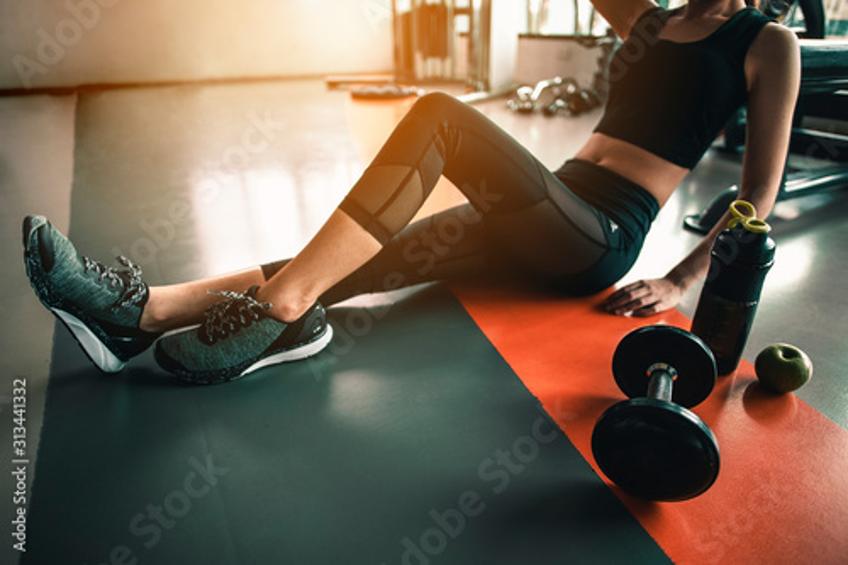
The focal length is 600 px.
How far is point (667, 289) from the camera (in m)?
0.980
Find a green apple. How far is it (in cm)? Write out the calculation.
Pixel: (782, 367)
Edges: (753, 363), (811, 370)
Apparent size = √((811 − 753)² + (370 − 363)²) = 58 px
Actual size ≈ 8.2 cm
Depth = focal length × actual size ÷ apparent size = 600 × 8.2 ÷ 58 = 84.8 cm
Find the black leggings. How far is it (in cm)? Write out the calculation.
Pixel: (497, 212)
Edges: (345, 199), (650, 223)
Apparent size = √((650 − 345)² + (223 − 199)²) = 306 px
Actual size ≈ 45.9 cm
Depth = focal length × actual size ÷ apparent size = 600 × 45.9 ÷ 306 = 90.0 cm
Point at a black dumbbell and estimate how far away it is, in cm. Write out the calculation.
Pixel: (658, 416)
Edges: (655, 499), (663, 326)
Apparent size = √((663 − 655)² + (499 − 326)²) = 173 px
Actual size ≈ 18.7 cm
Depth = focal length × actual size ÷ apparent size = 600 × 18.7 ÷ 173 = 64.9 cm
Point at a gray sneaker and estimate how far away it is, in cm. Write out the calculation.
Pixel: (241, 340)
Edges: (155, 355), (328, 324)
Apparent size = √((328 − 155)² + (355 − 324)²) = 176 px
Actual size ≈ 25.2 cm
Depth = focal length × actual size ÷ apparent size = 600 × 25.2 ÷ 176 = 85.9 cm
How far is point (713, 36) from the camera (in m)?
0.907
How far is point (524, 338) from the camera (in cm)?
99.8
